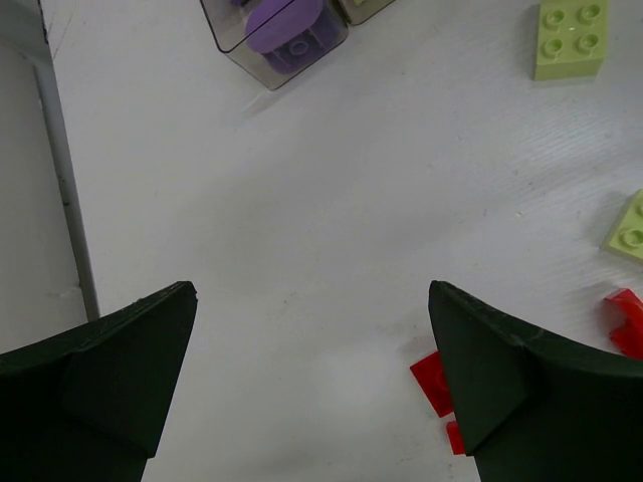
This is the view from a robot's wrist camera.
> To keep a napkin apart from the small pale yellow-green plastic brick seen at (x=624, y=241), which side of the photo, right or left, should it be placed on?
Left.
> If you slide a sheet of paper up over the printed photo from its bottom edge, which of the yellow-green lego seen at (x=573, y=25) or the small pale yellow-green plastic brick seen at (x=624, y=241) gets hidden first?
The small pale yellow-green plastic brick.
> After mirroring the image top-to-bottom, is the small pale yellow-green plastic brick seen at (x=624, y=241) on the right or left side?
Right.
